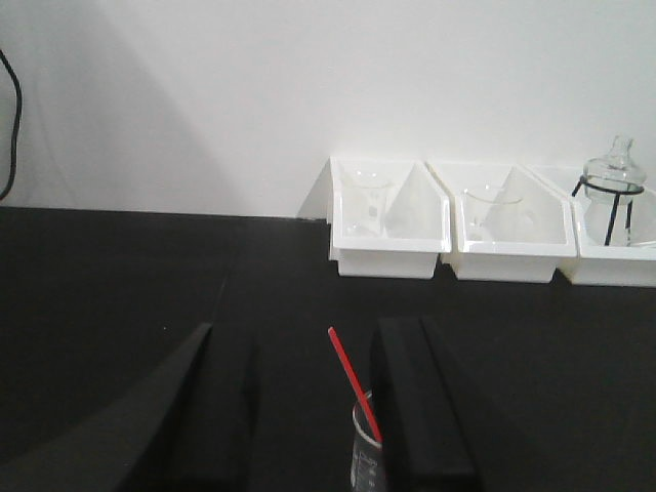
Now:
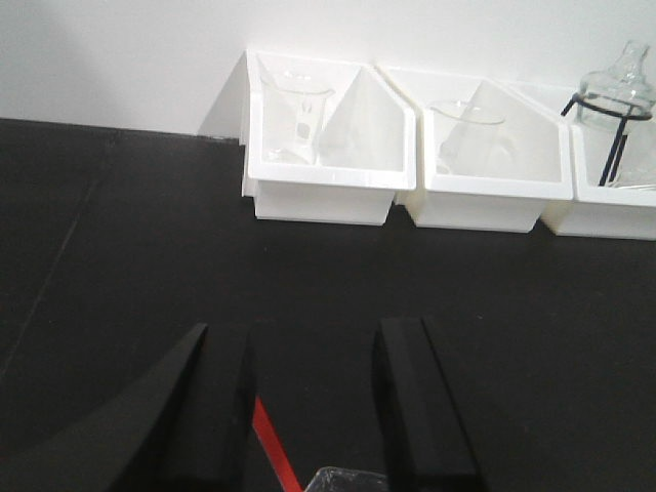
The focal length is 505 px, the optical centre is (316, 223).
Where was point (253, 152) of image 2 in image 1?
[336, 230]
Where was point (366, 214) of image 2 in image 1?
[418, 271]
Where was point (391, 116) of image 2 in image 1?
[433, 200]
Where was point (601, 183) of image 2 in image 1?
[606, 243]
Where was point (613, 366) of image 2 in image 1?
[595, 373]
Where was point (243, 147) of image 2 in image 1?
[329, 225]
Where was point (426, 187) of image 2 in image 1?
[459, 250]
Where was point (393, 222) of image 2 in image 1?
[440, 276]
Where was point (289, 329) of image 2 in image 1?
[362, 344]
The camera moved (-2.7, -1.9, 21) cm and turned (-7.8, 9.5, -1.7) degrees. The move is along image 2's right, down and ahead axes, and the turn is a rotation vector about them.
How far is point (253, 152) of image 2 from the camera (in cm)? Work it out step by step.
Same point in image 1: (336, 230)
Lens distortion: small
Without the rotation = (336, 230) rotated by (7.8, -9.5, 1.7) degrees = (252, 160)
Parallax in y = 160 - 152 = 8 px, too small to triangulate
Depth ≈ 43.7 cm
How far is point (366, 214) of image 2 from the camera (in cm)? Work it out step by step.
Same point in image 1: (418, 271)
Lens distortion: small
Without the rotation = (418, 271) rotated by (7.8, -9.5, 1.7) degrees = (332, 203)
Parallax in x = 332 - 366 = -34 px
Pixels from centre = 332 - 316 = 16 px
Depth = (focal length × move right - pixels from centre × move ahead) / parallax = (505 × (-2.7) - 16 × 21) / (-34) = (-1363.5 - 336) / (-34) = -1699.5 / (-34) = 50.0 cm
